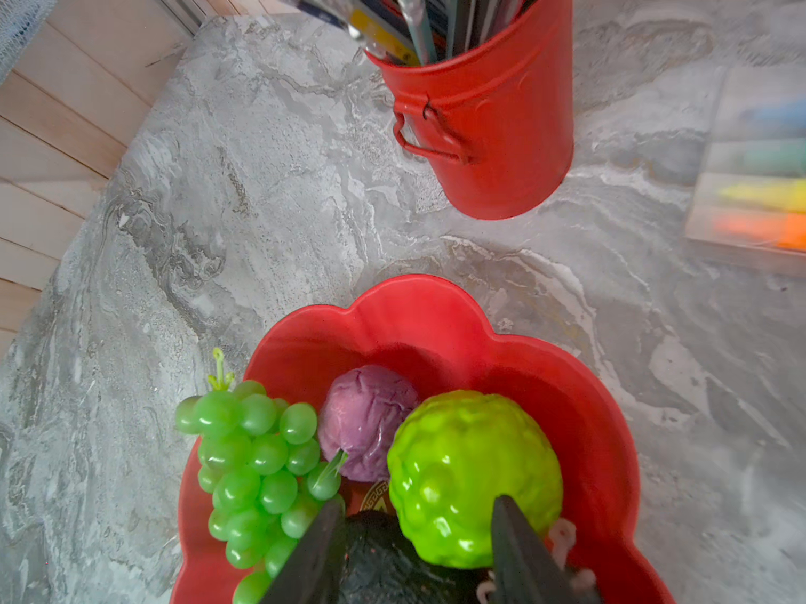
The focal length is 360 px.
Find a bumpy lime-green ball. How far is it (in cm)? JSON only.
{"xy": [472, 451], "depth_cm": 13.8}
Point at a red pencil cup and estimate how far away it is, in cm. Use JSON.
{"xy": [486, 105], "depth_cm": 15.9}
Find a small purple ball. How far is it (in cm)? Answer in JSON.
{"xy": [372, 398], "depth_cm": 18.1}
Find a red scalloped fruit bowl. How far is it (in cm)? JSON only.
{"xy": [415, 327], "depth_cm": 20.5}
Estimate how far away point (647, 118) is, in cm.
21.9
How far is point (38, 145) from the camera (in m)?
0.49
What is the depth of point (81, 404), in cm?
37.6
